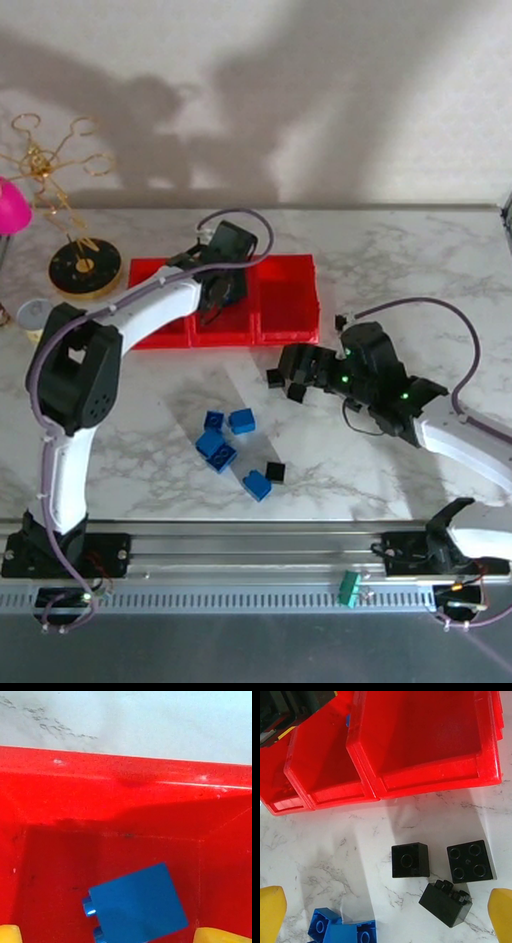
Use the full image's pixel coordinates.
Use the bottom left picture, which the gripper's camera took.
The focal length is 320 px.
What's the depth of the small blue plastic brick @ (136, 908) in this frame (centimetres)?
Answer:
14.5cm
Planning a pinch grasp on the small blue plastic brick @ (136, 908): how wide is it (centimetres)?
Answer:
3.7cm
